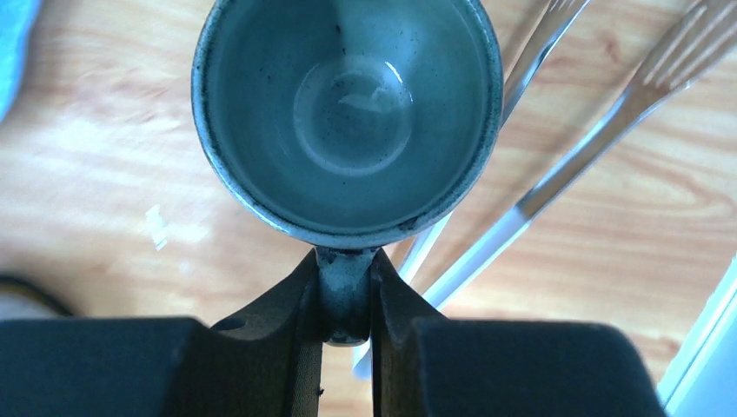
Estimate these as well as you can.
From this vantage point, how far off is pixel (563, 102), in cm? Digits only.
20.9

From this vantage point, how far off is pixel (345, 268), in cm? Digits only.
11.5

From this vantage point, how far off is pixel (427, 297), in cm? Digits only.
25.0

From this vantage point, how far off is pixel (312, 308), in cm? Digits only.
8.6

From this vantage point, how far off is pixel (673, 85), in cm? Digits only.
20.4

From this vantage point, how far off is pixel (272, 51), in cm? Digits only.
11.2

